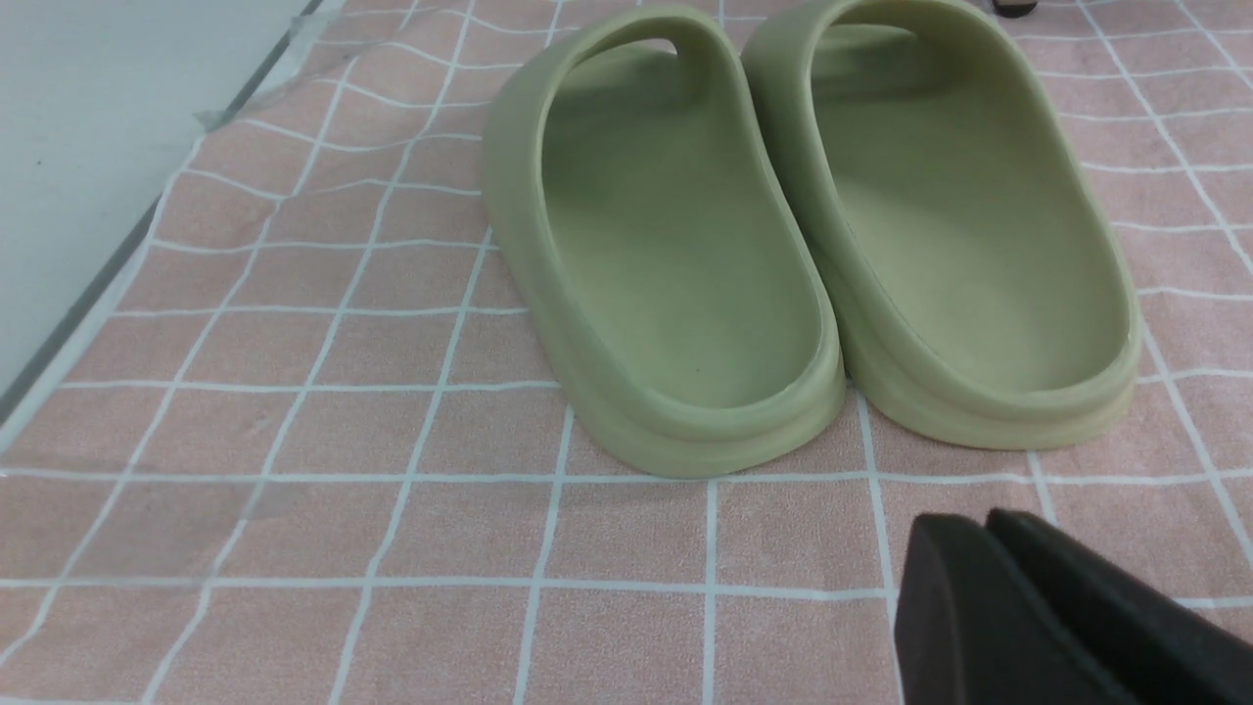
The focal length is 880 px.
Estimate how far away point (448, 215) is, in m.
0.384
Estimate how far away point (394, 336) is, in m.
0.334
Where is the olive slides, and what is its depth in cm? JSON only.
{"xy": [812, 226], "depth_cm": 30.4}
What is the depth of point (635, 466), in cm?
27.8
